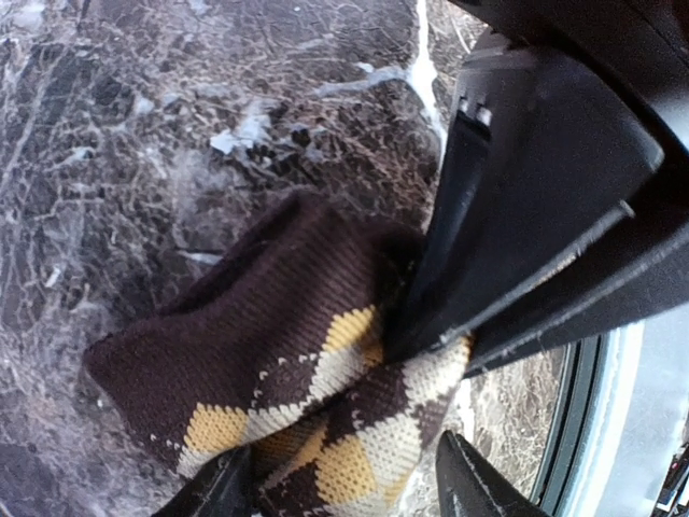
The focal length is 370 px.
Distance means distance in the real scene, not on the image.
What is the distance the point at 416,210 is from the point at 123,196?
0.089 m

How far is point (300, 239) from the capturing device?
8.1 cm

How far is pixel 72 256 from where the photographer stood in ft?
0.251

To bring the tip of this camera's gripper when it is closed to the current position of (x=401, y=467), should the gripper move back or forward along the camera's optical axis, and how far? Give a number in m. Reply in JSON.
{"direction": "back", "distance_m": 0.019}

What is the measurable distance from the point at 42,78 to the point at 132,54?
0.027 metres

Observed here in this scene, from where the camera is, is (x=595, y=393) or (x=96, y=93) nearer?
(x=96, y=93)

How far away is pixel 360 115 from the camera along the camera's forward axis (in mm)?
110

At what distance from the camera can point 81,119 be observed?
0.076 m

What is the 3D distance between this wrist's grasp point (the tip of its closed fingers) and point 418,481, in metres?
0.056

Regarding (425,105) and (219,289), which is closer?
(219,289)

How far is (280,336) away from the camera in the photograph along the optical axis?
0.260ft

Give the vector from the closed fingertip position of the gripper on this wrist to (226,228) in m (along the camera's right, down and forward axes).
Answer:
(-0.031, -0.060, 0.003)

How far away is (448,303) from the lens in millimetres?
66

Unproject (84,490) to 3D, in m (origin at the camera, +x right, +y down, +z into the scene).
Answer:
(-0.072, 0.066, 0.075)

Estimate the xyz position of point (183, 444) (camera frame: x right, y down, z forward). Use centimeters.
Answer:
(-3.4, 4.2, 7.2)

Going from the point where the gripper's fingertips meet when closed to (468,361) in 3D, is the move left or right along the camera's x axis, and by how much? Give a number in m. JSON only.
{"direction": "right", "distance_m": 0.028}

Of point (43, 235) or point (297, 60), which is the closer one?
point (43, 235)

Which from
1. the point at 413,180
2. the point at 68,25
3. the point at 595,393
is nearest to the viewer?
the point at 68,25

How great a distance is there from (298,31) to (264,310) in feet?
0.280

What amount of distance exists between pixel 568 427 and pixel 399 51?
214 millimetres

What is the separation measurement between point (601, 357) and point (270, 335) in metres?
0.213

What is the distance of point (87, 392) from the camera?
7.7cm

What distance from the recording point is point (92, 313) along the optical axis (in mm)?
79

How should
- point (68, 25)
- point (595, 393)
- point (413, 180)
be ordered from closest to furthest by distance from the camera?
point (68, 25) → point (413, 180) → point (595, 393)

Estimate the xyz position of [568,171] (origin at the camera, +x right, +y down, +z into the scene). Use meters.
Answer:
(0.029, -0.011, 0.038)

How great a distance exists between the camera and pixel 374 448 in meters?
0.071
